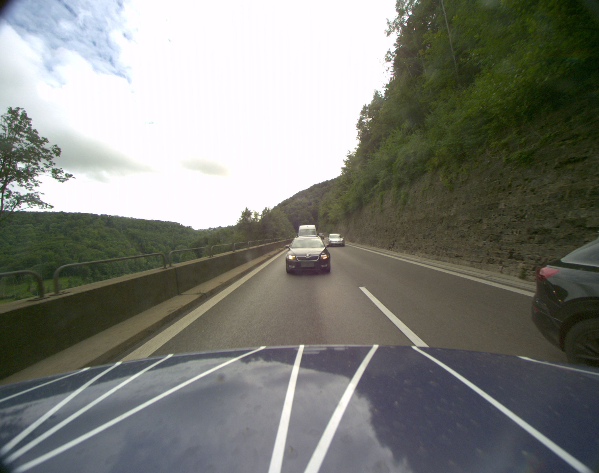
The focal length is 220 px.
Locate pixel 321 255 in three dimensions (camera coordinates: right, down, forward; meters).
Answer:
(1.01, 0.84, 9.84)

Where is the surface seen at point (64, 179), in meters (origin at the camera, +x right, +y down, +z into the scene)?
(-22.83, -5.50, 21.60)

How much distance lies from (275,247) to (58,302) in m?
18.2

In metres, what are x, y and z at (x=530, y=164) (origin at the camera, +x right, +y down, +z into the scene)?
(6.93, -2.15, 6.43)

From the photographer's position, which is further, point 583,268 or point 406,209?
point 406,209

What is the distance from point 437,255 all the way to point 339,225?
38905 mm

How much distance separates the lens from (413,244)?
12.6 m

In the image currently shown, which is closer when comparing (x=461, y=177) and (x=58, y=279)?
(x=58, y=279)

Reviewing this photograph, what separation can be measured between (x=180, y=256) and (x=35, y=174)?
2540 cm

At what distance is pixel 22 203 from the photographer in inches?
723

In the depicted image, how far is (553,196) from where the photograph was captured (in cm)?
565

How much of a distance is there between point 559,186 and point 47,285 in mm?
10636

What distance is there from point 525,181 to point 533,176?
243 mm

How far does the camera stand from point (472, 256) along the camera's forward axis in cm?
343

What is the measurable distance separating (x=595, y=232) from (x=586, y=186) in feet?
3.81

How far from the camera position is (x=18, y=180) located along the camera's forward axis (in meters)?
18.9

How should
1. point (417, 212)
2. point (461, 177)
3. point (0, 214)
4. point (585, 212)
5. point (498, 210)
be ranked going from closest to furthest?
point (585, 212) → point (498, 210) → point (461, 177) → point (417, 212) → point (0, 214)

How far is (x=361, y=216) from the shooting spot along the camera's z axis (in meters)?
28.2

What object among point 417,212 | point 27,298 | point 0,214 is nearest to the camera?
point 27,298

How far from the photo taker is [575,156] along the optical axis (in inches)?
211

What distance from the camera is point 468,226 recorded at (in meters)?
8.53

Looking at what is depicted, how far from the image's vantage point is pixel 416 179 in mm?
14090
